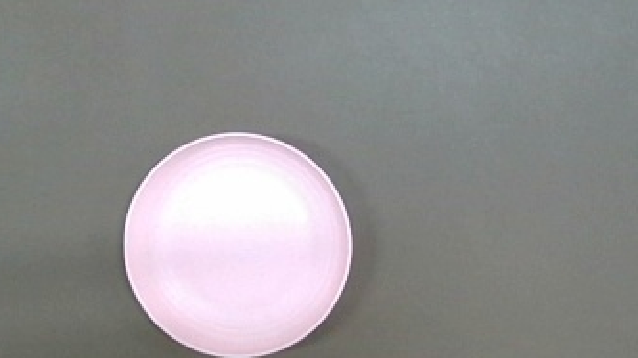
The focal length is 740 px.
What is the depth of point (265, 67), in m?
0.66
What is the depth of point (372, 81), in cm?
66.1
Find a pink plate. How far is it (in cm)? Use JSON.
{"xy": [238, 228], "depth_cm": 65.7}
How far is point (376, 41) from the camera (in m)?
0.66
